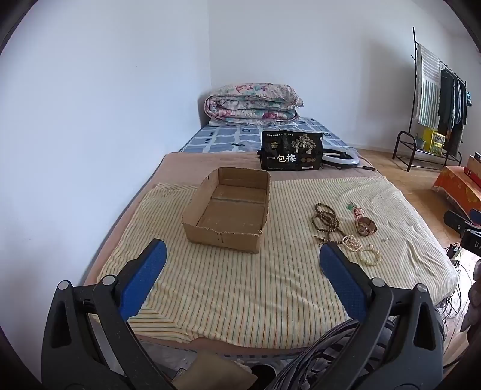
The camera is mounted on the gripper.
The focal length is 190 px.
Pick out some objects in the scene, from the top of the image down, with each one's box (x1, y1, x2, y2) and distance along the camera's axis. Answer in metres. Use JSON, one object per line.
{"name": "folded floral quilt", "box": [205, 83, 303, 126], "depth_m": 1.277}
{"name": "black snack bag", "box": [258, 130, 323, 171], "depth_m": 0.656}
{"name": "brown cardboard box", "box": [182, 167, 270, 253], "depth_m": 0.489}
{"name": "striped cloth", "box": [98, 176, 457, 349], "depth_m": 0.287}
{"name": "brown bead necklace", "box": [311, 202, 346, 245], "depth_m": 0.442}

